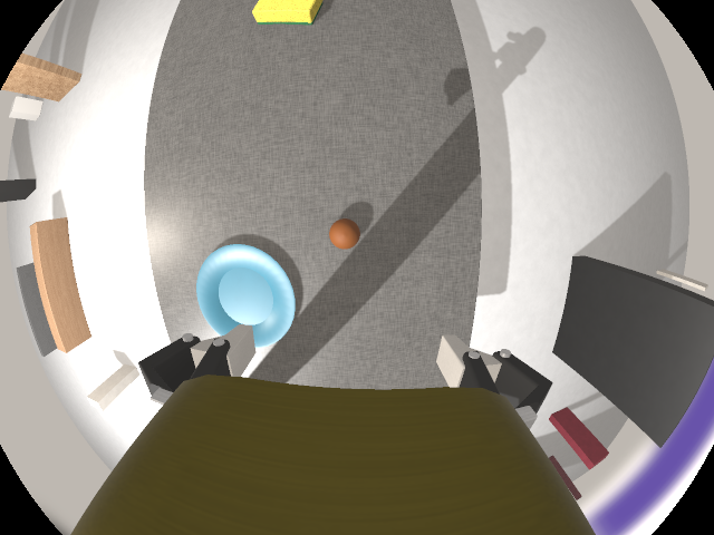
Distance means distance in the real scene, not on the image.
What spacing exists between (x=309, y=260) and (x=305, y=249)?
0.056ft

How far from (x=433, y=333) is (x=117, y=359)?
78.59 inches

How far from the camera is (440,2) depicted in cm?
24.3

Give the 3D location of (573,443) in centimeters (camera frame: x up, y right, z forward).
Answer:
(-126.8, 156.6, 95.9)

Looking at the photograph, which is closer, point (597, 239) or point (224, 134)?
point (224, 134)

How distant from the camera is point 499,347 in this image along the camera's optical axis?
109.7 cm

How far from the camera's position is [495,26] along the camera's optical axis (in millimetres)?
706

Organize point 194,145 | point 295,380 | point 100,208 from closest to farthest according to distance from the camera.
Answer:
point 194,145 < point 295,380 < point 100,208

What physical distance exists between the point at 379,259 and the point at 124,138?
1.506m

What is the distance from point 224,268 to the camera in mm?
333

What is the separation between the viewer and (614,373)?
633 mm

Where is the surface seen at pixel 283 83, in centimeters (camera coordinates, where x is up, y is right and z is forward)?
(27.0, -10.7, 28.2)

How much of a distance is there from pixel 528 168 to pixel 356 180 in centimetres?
104.2

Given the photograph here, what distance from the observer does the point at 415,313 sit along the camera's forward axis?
1.205 feet

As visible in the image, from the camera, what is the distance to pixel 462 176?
0.323 metres

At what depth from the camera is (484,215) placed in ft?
3.096

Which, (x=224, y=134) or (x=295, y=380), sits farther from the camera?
(x=295, y=380)
